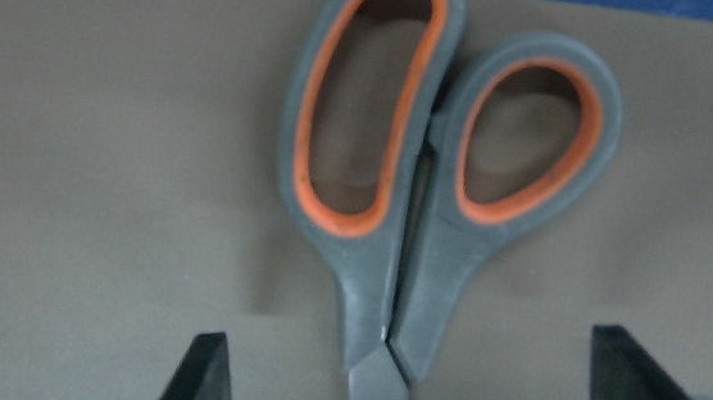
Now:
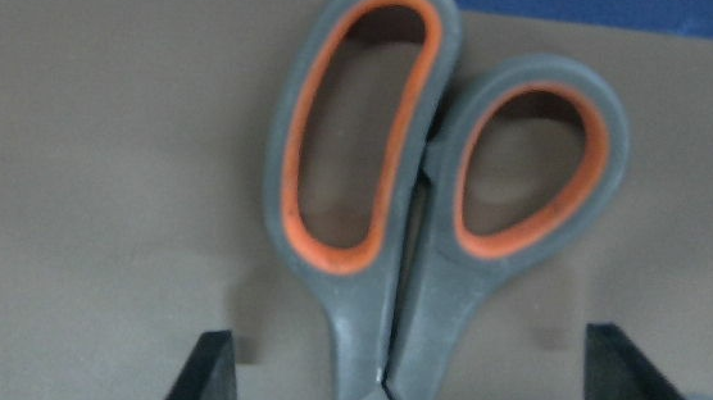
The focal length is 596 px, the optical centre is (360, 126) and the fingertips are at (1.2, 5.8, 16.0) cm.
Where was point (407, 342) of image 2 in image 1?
[410, 302]
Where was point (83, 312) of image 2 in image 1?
[106, 272]
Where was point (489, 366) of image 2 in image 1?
[487, 326]
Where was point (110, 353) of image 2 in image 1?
[130, 310]
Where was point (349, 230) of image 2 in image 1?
[357, 196]
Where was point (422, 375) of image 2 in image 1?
[424, 333]
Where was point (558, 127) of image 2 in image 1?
[555, 101]
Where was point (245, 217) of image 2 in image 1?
[259, 180]
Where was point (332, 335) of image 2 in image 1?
[340, 295]
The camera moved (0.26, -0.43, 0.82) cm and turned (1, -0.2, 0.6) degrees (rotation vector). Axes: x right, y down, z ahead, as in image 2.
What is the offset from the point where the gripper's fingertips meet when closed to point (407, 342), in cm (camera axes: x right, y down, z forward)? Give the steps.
Match in image 1: (410, 302)
Lens distortion: small
Corrected for the turn = (410, 302) rotated by (-1, 0.2, -0.6) degrees = (414, 313)
Shift in y = 313 - 342 = -29 px
Pixels from centre = 313 - 126 = 187 px
Depth = (focal length * move down - pixels from centre * move ahead) / shift = (596 * (-0.43) - 187 * 0.82) / (-29) = (-256.28 - 153.34) / (-29) = -409.62 / (-29) = 14.1 cm
Right of the camera = (x - centre x) * depth / focal length = (407 - 360) * 14.1 / 596 = 1.1 cm
Down from the camera = (y - centre y) * depth / focal length = (342 - 126) * 14.1 / 596 = 5.1 cm
From the fingertips = (right, down, depth) - fingertips = (1.1, 5.1, 14.1) - (1.2, 5.8, 16.0) = (-0.1, -0.7, -1.9) cm
If I closed now, would that point be between the fingertips? yes
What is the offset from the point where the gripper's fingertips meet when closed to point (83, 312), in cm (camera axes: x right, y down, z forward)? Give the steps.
Match in image 1: (106, 272)
Lens distortion: small
Corrected for the turn = (106, 272) rotated by (-1, 0.2, -0.6) degrees = (109, 286)
Shift in x = 109 - 83 = 26 px
Pixels from centre = 109 - 360 = -251 px
Depth = (focal length * move right - pixels from centre * move ahead) / shift = (596 * 0.26 - (-251) * 0.82) / 26 = (154.96 - (-205.82)) / 26 = 360.78 / 26 = 13.9 cm
Right of the camera = (x - centre x) * depth / focal length = (83 - 360) * 13.9 / 596 = -6.5 cm
Down from the camera = (y - centre y) * depth / focal length = (312 - 126) * 13.9 / 596 = 4.3 cm
From the fingertips = (right, down, depth) - fingertips = (-6.5, 4.3, 13.9) - (1.2, 5.8, 16.0) = (-7.7, -1.5, -2.1) cm
If I closed now, would that point be between the fingertips? no
